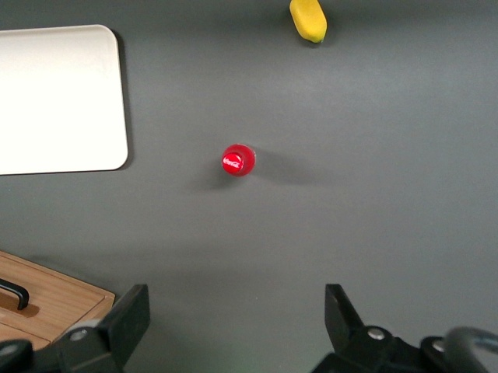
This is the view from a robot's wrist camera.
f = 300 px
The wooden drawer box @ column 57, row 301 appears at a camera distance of 21.3 inches.
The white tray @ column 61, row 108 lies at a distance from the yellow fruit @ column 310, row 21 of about 18.9 inches.
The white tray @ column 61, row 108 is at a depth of 22.3 inches.
